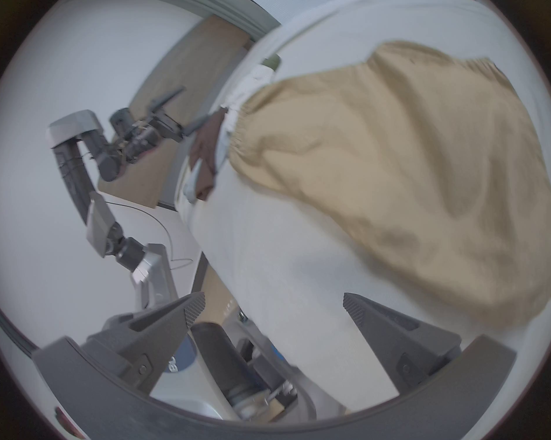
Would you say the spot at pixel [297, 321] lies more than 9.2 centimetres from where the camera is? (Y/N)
Y.

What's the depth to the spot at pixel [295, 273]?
Approximately 16.0 centimetres.

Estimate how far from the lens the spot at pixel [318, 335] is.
It's about 12.2 centimetres away.

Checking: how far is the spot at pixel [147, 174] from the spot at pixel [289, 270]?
Somewhere around 96.8 centimetres.

